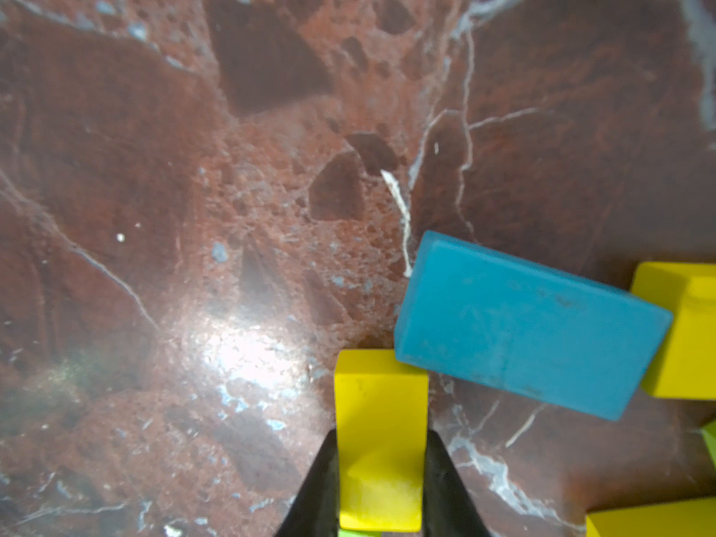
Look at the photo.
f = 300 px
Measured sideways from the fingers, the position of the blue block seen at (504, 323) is 2.9 centimetres right.
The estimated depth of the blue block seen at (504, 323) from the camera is 7.1 centimetres.
